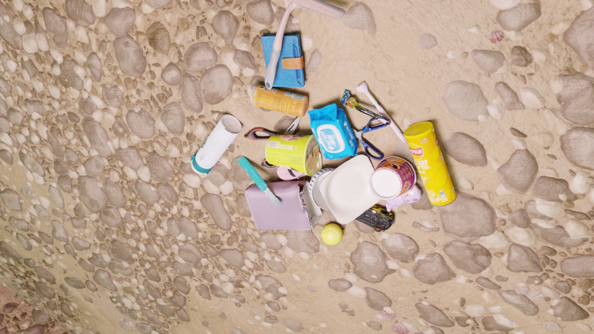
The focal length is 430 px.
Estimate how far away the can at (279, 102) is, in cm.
111.3
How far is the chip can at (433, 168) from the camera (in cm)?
106.0
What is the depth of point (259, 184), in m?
1.237
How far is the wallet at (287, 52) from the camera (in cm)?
106.3
